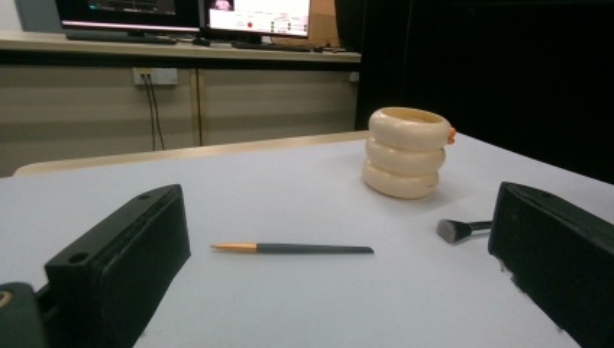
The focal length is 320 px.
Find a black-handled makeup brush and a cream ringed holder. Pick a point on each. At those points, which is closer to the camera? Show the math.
Black-handled makeup brush: pixel (464, 229), depth ≈ 32.3 cm
Cream ringed holder: pixel (404, 152), depth ≈ 37.5 cm
Depths: 32.3 < 37.5
Closer to the camera: black-handled makeup brush
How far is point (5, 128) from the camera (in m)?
1.14
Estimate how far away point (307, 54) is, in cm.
132.6
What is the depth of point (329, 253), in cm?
29.1
